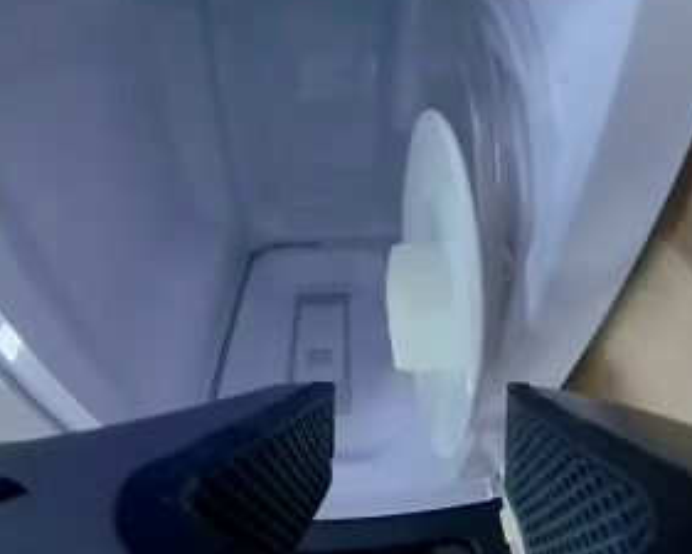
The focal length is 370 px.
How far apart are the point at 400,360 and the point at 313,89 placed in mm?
233

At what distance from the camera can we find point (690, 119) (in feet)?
0.18

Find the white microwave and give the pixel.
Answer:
[94, 141]

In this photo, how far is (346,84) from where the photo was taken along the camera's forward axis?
280 millimetres

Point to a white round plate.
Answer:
[442, 185]

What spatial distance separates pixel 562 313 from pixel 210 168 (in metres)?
0.28

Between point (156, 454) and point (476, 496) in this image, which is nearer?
point (156, 454)

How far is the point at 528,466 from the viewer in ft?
0.28

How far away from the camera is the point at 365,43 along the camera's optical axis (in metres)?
0.25

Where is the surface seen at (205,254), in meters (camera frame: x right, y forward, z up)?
(-0.114, 0.301, 0.016)

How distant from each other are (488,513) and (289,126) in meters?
0.33

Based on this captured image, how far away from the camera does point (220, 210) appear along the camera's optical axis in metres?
0.33

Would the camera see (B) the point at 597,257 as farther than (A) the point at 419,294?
No

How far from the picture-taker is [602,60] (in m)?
0.06

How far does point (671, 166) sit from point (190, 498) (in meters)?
0.12

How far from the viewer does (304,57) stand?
10.39 inches

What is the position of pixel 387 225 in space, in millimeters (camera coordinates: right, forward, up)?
(43, 380, 53)

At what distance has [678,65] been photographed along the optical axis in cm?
4.8

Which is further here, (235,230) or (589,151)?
(235,230)
